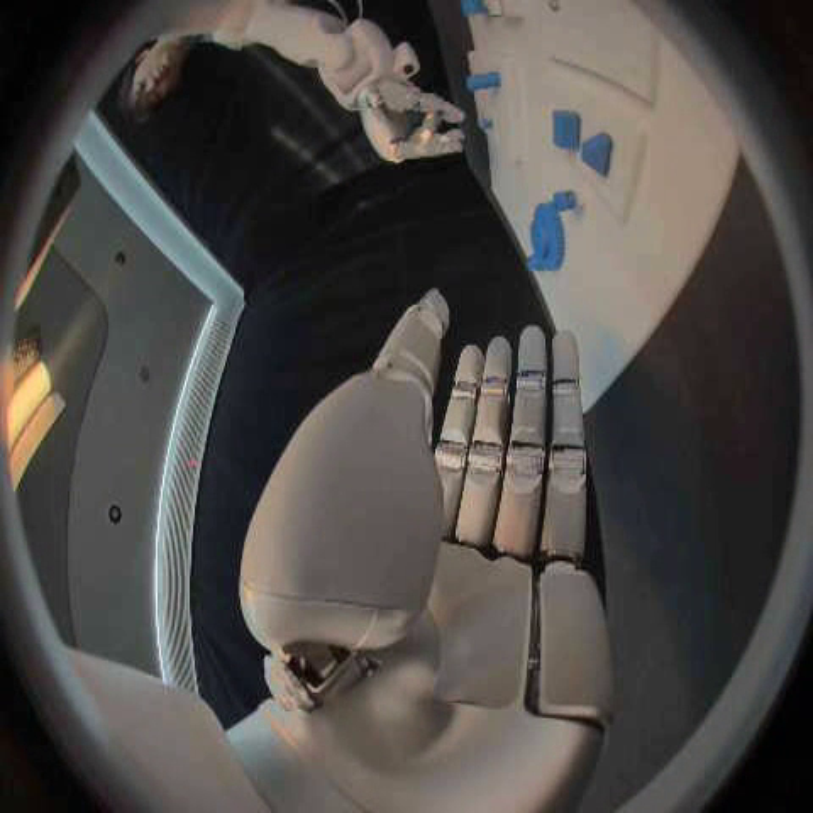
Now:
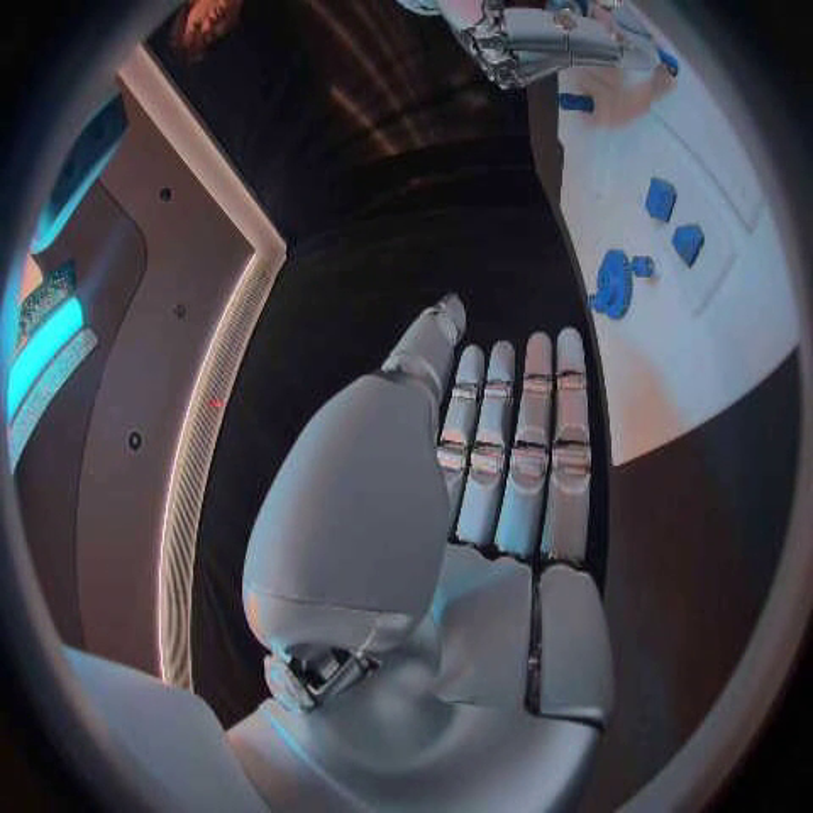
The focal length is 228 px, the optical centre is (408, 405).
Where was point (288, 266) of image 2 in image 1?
[247, 313]
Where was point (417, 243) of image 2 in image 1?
[368, 264]
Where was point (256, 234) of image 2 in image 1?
[213, 285]
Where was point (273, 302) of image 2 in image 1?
[236, 351]
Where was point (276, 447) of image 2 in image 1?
[255, 495]
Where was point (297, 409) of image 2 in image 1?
[270, 452]
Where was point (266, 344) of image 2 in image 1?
[234, 394]
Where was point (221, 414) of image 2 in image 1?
[197, 473]
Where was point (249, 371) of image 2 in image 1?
[220, 425]
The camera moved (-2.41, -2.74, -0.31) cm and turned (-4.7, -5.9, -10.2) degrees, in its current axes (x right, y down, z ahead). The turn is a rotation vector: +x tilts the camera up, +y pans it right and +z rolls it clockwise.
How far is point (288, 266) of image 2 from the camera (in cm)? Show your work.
Match in image 1: (247, 313)
Lens distortion: too large to triangulate
Depth ≈ 154.8 cm
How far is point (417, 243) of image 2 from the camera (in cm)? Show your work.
Match in image 1: (368, 264)
Lens distortion: too large to triangulate
Depth ≈ 92.8 cm
